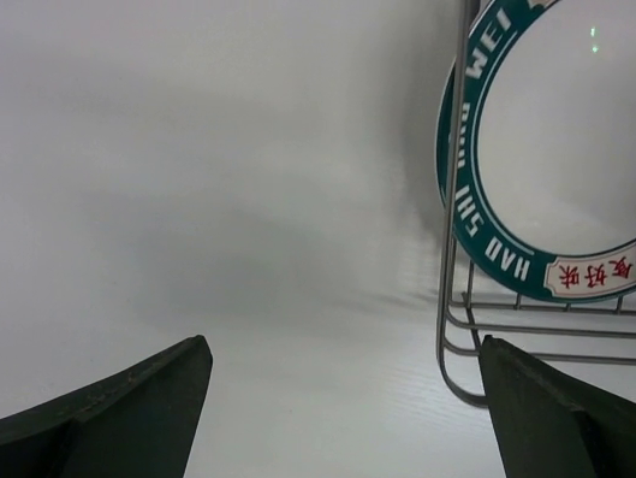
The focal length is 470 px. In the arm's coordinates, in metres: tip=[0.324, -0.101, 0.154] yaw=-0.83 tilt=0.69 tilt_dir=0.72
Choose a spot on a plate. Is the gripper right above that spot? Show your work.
Plate: at (604, 119)
Where the gripper would land: (347, 277)
Error right in the picture ≈ 0.133 m
Error up in the picture ≈ 0.087 m
Picture right, in the arm's axes = (cos(yaw), sin(yaw)) = (cos(-0.83), sin(-0.83)) = (0.675, -0.738)
Picture up, in the arm's axes = (-sin(yaw), cos(yaw)) = (0.738, 0.675)
Move = error right × picture right + error up × picture up = 0.133 × (0.675, -0.738) + 0.087 × (0.738, 0.675) = (0.154, -0.039) m
New position = tip + move = (0.324, -0.101) + (0.154, -0.039) = (0.478, -0.140) m
Distance to move = √(0.154² + (-0.039)²) = 0.159 m
Lined up (within 0.02 m)? 0.159 ≥ 0.02, so no
